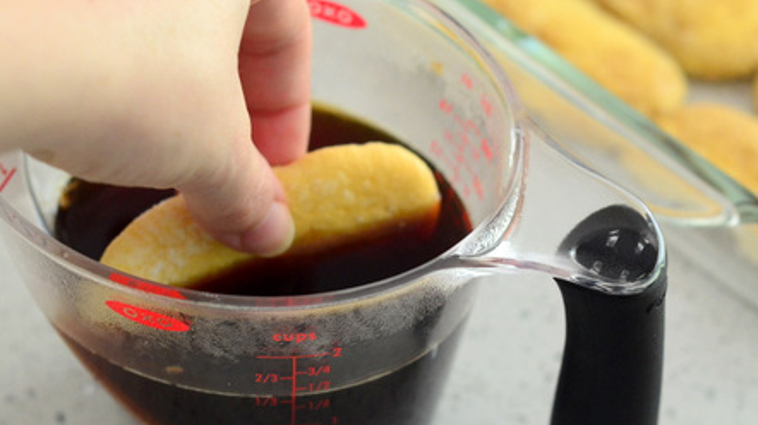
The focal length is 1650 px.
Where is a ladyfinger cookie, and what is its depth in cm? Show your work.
Pixel: (314, 204)
Edge pixels: (105, 263), (431, 173)
Span in pixels = √((431 - 105)² + (263 - 173)²) = 338 px
Physical span ≈ 7.6 cm
Depth = focal length × physical span / span in pixels = 1650 × 7.6 / 338 = 37.1 cm
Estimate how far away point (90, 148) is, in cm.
28.8
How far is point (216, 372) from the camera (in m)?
0.341
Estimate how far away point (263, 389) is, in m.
0.345
